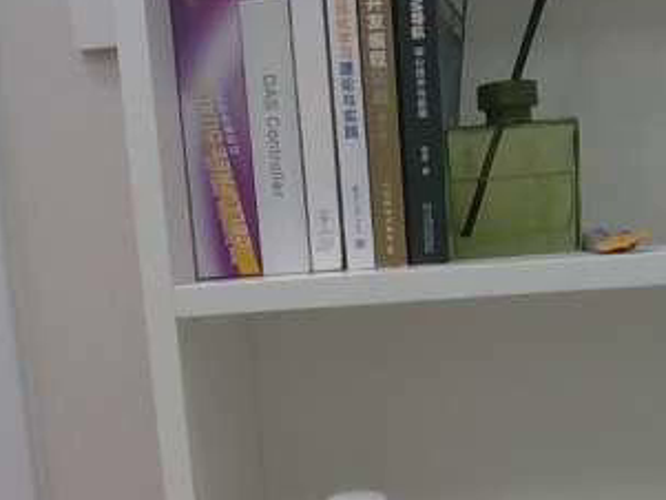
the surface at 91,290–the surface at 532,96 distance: 40.3 centimeters
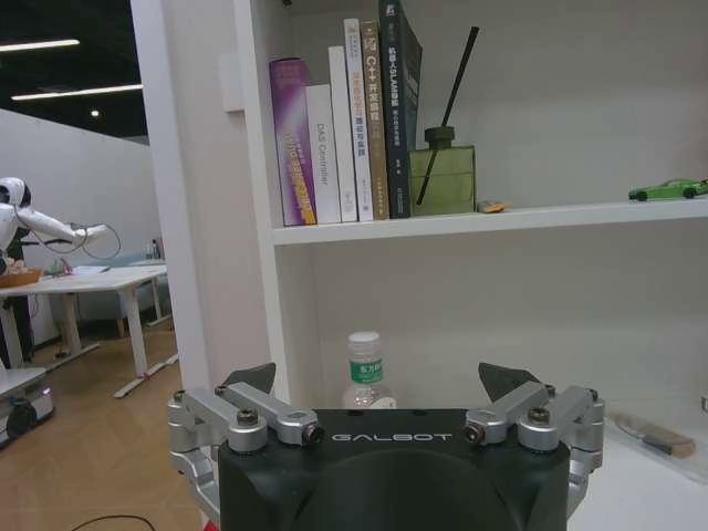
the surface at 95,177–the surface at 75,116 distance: 156.3 centimeters
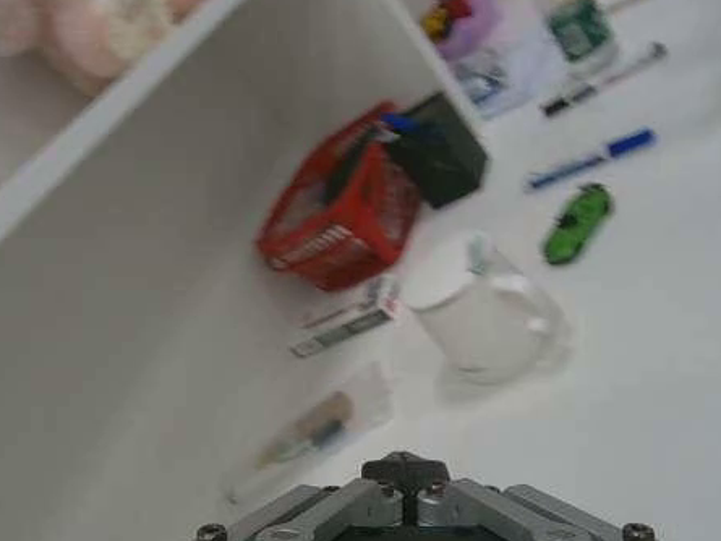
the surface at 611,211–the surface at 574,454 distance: 25.5 centimeters
